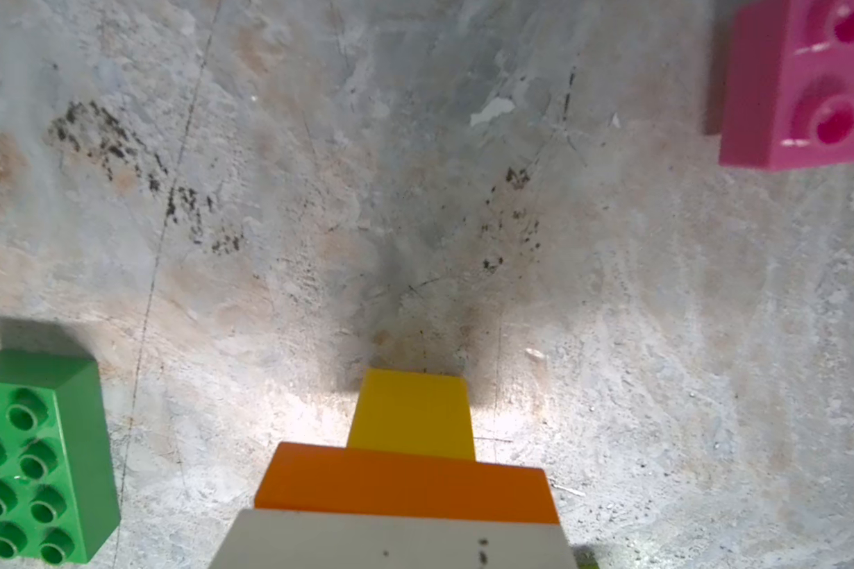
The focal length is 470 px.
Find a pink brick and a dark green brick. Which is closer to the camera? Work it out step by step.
Pink brick: at (843, 50), depth ~ 8.8 cm
Dark green brick: at (28, 406), depth ~ 13.4 cm
Comparison: 8.8 < 13.4
Closer to the camera: pink brick
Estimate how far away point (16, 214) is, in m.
0.14
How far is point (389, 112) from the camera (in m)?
0.12
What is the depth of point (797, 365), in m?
0.14
